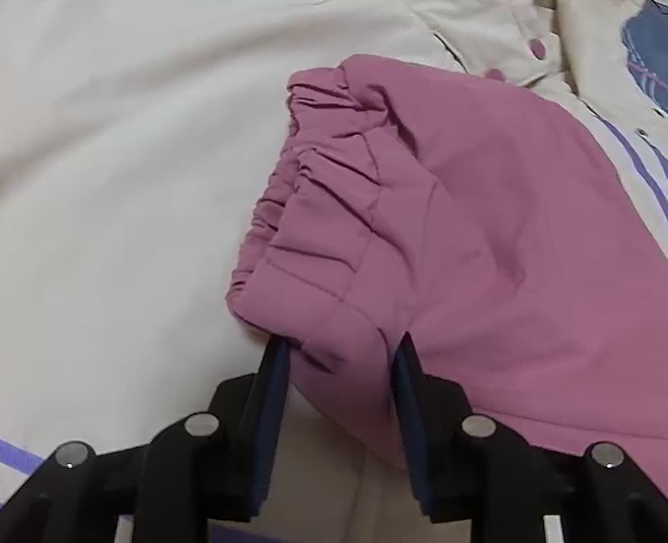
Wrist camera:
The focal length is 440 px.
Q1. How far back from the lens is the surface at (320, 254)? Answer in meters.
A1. The z-distance from the camera to the surface at (320, 254) is 0.122 meters.

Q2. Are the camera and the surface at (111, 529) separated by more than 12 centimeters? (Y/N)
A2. N

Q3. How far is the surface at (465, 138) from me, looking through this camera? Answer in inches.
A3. The range from the camera to the surface at (465, 138) is 5.5 inches.

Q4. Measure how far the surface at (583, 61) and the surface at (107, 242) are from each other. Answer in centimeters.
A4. Going straight from the surface at (583, 61) to the surface at (107, 242) covers 27.8 centimeters.

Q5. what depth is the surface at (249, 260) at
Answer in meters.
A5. The surface at (249, 260) is at a depth of 0.129 meters.

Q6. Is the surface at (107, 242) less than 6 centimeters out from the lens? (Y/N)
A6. N

